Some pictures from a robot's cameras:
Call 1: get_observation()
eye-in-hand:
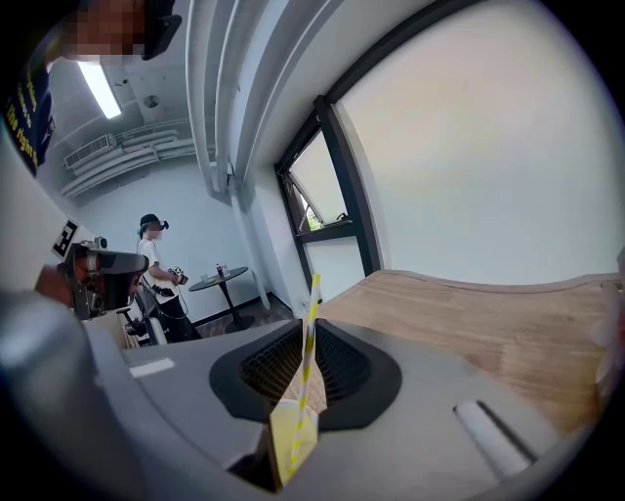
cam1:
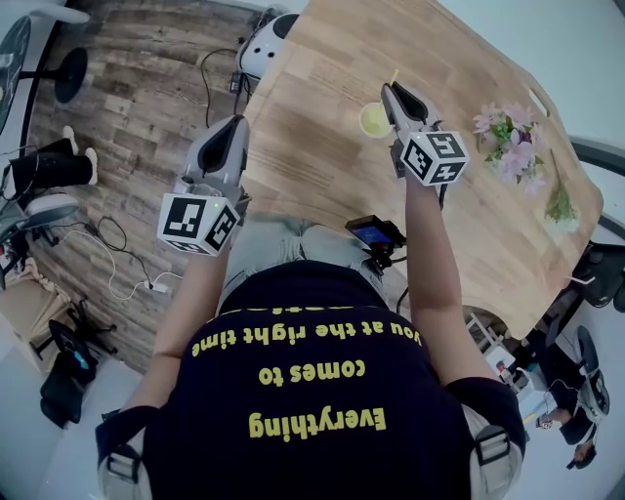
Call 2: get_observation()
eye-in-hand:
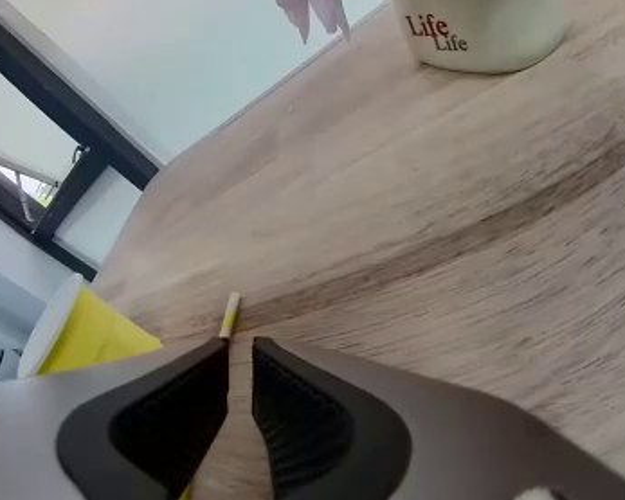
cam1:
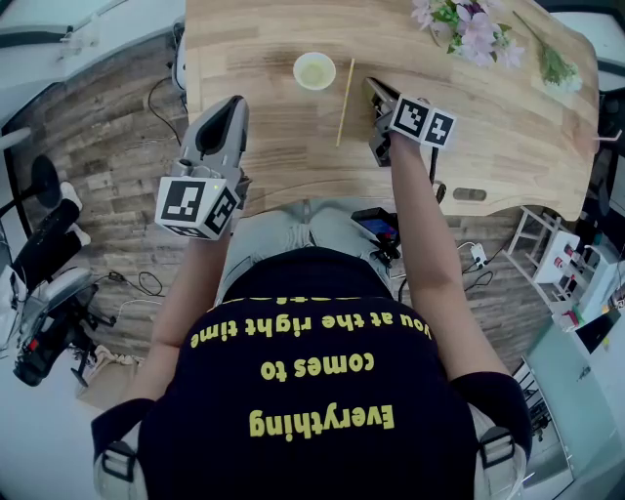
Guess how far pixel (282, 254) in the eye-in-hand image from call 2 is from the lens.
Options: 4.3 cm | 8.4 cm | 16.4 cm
16.4 cm

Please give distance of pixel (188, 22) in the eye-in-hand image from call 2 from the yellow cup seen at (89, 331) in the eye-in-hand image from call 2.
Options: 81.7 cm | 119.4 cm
81.7 cm

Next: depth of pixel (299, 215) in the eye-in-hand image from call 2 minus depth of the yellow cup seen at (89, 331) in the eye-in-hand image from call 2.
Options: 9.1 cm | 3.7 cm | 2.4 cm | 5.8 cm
5.8 cm

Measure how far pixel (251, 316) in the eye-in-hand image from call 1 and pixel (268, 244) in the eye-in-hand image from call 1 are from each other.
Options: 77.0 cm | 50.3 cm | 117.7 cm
117.7 cm

